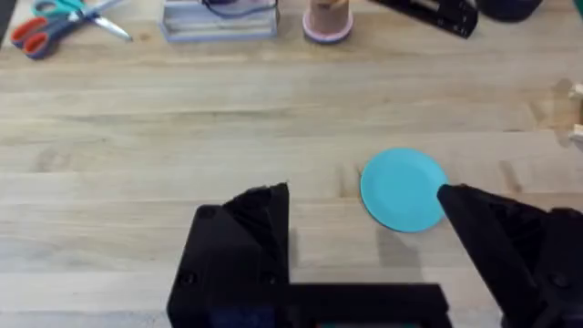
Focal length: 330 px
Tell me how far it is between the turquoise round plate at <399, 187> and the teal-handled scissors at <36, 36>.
Approximately 62.5cm.
